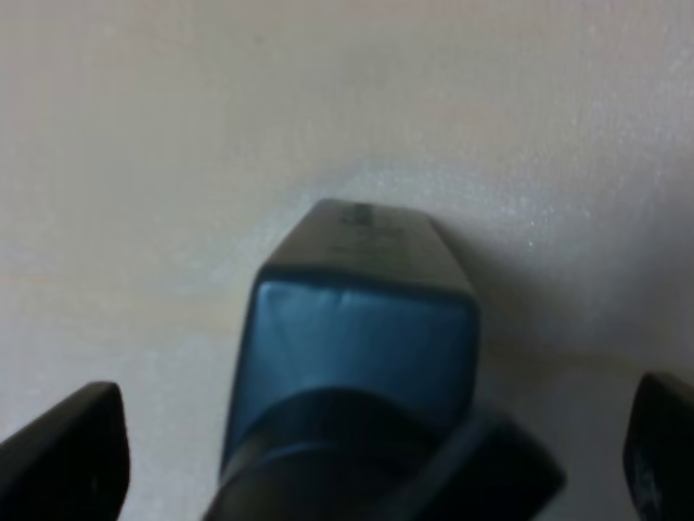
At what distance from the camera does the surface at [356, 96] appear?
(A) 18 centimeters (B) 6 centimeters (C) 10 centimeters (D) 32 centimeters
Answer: (A)
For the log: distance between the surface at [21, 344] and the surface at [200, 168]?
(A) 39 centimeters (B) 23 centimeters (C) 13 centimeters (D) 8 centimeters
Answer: (D)
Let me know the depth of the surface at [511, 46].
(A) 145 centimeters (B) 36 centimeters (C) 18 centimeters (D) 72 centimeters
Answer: (C)
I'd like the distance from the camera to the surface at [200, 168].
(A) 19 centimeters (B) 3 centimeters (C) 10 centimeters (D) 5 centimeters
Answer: (A)
